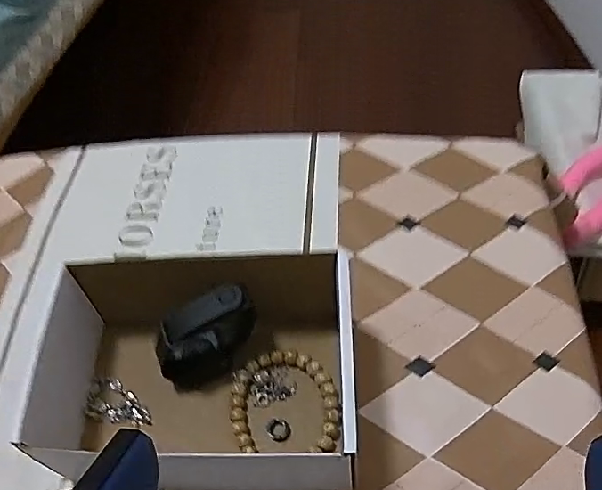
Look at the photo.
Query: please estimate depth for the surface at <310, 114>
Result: Approximately 4.0 feet.
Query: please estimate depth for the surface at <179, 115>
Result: Approximately 4.2 feet.
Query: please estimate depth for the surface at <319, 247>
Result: Approximately 1.3 feet.
